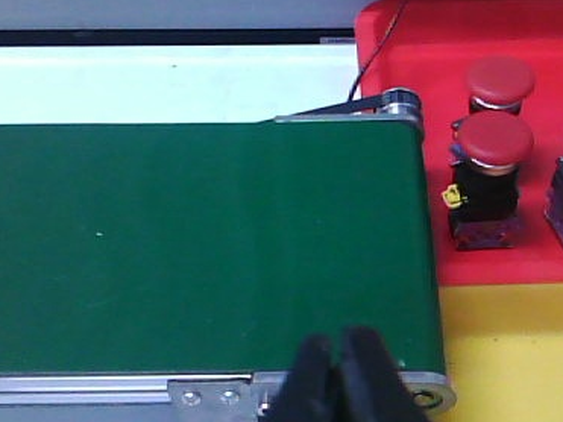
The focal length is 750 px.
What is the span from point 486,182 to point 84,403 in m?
0.218

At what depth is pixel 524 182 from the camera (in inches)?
17.62

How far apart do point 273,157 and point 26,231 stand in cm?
12.3

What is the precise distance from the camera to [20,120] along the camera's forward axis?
1.701ft

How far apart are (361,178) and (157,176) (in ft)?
0.337

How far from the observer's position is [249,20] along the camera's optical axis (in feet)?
1.833

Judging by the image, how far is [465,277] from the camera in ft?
1.211

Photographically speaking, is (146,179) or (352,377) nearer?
(352,377)

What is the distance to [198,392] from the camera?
1.008 feet

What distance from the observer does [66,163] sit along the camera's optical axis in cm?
39.0

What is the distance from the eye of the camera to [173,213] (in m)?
0.363

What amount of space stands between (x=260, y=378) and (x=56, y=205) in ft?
0.460

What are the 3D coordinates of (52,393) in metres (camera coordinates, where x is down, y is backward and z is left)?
(0.074, -0.313, 0.092)

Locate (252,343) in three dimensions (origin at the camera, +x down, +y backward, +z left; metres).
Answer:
(0.055, -0.311, 0.012)

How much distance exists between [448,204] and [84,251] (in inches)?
7.29

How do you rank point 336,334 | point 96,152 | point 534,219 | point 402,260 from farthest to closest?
point 534,219 → point 96,152 → point 402,260 → point 336,334

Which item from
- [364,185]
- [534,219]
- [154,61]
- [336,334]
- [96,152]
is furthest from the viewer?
[154,61]

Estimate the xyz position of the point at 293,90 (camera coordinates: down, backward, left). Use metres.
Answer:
(-0.085, -0.522, -0.009)

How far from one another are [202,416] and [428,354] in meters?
0.099

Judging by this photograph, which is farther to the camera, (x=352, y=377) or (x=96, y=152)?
(x=96, y=152)

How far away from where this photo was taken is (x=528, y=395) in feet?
1.169

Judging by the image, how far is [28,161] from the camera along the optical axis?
391 mm

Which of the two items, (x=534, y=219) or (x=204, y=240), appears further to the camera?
(x=534, y=219)
